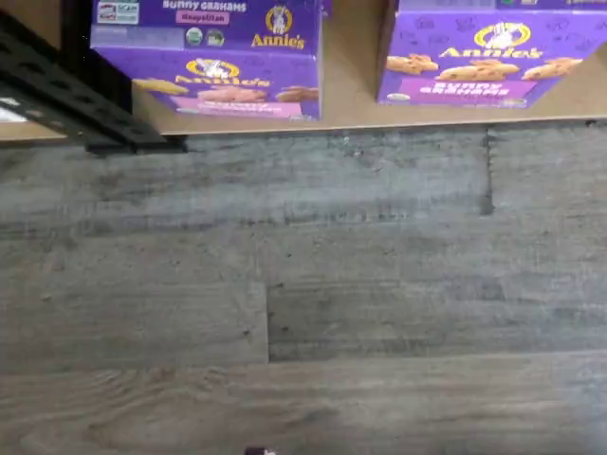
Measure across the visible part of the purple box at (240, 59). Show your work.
Actual size ≈ 13.8 cm
Edge pixels: (106, 59), (321, 59)
Size in pixels = 321 - 106 = 215 px
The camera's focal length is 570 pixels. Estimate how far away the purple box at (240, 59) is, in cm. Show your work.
Depth = focal length * actual size / size in pixels = 570 * 13.8 / 215 = 36.6 cm
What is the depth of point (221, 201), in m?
0.61
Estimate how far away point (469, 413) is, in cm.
58.9
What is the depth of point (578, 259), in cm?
59.1
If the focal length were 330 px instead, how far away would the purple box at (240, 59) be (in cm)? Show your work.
Depth = focal length * actual size / size in pixels = 330 * 13.8 / 215 = 21.2 cm
